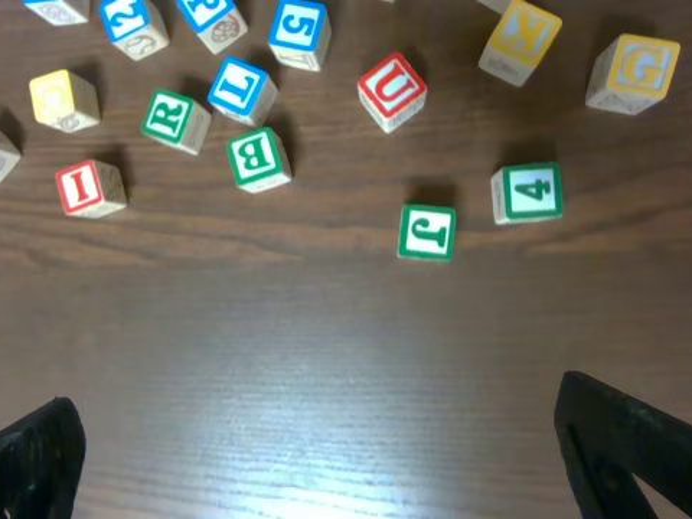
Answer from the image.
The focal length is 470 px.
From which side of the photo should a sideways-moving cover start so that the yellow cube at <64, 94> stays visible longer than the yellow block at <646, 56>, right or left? right
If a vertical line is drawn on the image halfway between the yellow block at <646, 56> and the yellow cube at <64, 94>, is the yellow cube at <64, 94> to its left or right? left
